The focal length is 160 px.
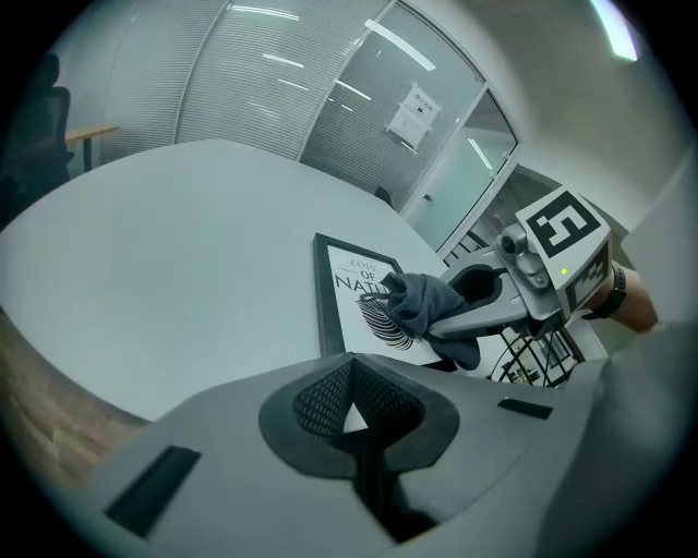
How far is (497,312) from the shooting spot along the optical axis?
119mm

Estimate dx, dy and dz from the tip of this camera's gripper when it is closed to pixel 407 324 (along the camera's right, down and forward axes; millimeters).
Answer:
(47, -8, 42)

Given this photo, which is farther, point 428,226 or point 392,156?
point 428,226

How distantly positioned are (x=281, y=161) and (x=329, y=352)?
74.6 centimetres

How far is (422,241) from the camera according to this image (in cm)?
63.3

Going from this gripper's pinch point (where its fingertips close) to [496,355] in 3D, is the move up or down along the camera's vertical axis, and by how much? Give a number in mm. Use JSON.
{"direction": "down", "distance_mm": 122}

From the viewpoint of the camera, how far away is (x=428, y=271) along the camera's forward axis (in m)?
0.376

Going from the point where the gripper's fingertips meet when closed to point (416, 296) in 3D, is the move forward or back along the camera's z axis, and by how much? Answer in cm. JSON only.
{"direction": "forward", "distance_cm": 2.8}

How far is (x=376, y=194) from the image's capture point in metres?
1.186

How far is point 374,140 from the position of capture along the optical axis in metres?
1.141

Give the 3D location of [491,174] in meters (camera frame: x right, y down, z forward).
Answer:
(1.917, -1.399, 1.619)

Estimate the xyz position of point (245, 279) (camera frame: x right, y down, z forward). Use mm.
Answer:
(-89, 2, 127)

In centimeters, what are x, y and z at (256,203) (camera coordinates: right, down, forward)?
(-14.9, -11.8, 23.0)

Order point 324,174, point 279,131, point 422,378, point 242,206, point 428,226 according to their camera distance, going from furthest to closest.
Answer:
point 428,226
point 279,131
point 324,174
point 242,206
point 422,378

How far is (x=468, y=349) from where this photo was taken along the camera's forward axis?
155 millimetres

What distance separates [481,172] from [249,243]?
112.14 inches

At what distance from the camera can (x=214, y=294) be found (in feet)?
0.337

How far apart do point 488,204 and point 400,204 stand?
143.3 centimetres

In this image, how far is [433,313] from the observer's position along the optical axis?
0.149 m

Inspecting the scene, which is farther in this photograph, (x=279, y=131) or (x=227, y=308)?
(x=279, y=131)

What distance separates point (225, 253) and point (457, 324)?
0.234 m

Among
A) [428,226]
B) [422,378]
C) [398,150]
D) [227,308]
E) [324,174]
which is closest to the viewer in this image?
[422,378]

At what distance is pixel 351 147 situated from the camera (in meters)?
1.154

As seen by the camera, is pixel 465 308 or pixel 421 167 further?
pixel 421 167

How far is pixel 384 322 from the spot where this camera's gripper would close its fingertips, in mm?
63

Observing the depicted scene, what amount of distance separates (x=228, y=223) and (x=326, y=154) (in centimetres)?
135.9

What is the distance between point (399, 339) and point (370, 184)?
1583 mm
